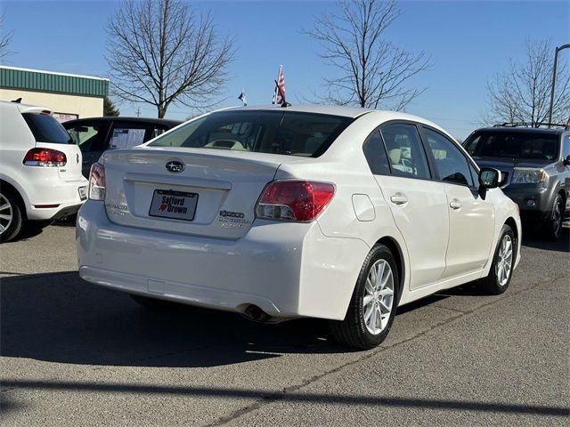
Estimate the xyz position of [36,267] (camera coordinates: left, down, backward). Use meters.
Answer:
(2.53, 0.55, -7.01)

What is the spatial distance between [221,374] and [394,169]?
196 centimetres

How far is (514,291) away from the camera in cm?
709

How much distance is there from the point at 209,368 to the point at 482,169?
3.36 m

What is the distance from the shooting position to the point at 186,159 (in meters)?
4.31

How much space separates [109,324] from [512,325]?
321 cm

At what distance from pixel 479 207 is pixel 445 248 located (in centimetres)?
79

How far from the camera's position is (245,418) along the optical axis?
3455mm

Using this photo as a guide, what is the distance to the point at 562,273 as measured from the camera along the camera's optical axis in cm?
827

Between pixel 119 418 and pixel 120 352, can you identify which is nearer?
pixel 119 418

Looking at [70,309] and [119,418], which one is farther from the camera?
[70,309]

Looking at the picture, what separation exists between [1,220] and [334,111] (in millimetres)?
5052

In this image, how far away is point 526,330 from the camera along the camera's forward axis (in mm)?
5492

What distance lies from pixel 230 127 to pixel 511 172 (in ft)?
24.0

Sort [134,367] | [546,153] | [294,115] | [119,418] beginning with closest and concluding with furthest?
[119,418] < [134,367] < [294,115] < [546,153]

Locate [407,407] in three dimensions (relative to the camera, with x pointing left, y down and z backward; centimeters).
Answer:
(-66, 105, -371)

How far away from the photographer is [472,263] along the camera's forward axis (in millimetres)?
6090

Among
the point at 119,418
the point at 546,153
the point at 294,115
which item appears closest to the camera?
the point at 119,418

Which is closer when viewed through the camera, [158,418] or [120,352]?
[158,418]

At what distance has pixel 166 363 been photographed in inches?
168

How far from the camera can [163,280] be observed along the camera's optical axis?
422 centimetres

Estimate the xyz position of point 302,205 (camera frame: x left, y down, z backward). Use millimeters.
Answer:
(-102, -50, -4027)

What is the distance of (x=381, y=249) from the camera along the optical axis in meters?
4.61
